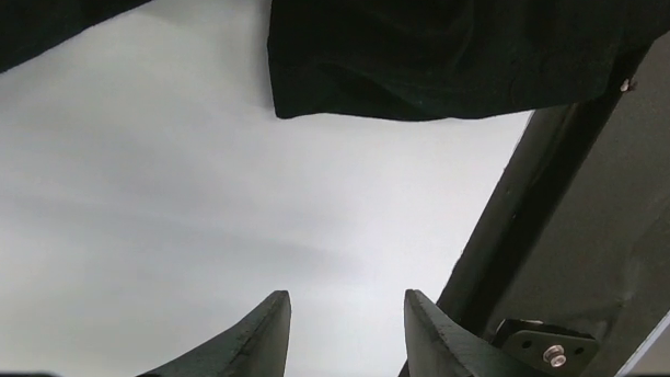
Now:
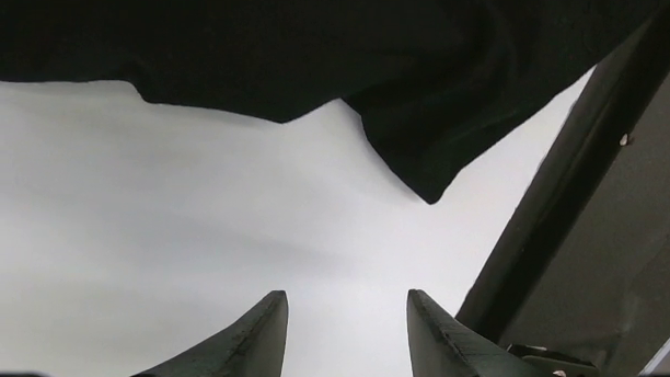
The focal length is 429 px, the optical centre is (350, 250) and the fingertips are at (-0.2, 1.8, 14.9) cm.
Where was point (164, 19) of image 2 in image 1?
out of view
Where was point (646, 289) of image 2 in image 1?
[649, 254]
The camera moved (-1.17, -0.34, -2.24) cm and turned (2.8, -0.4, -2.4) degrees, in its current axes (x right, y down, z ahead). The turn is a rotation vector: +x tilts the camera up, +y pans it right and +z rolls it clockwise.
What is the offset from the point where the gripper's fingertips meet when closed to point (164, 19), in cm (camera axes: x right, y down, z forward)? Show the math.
Same point in image 1: out of view, so can't triangulate
Depth by eye ≈ 15.2 cm
Right of the camera ≈ -6.7 cm
Down from the camera ≈ -8.3 cm
From the fingertips = (right, down, depth) − fingertips = (-6.7, -8.3, 15.2) − (-0.2, 1.8, 14.9) = (-6.5, -10.1, 0.3) cm
Would closing now pinch that exact spot? no
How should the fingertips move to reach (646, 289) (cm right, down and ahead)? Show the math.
Same point in image 1: (649, 254)
Lens distortion: small
Corrected for the turn = (649, 254) rotated by (-2.8, 0.4, 2.4) degrees = (653, 288)
Disparity in x = 653 − 646 = 7 px, too small to triangulate
Depth by eye ≈ 26.5 cm
Right of the camera ≈ 18.5 cm
Down from the camera ≈ 2.5 cm
From the fingertips = (right, down, depth) − fingertips = (18.5, 2.5, 26.5) − (-0.2, 1.8, 14.9) = (18.7, 0.7, 11.6) cm
Would closing now pinch that exact spot? no
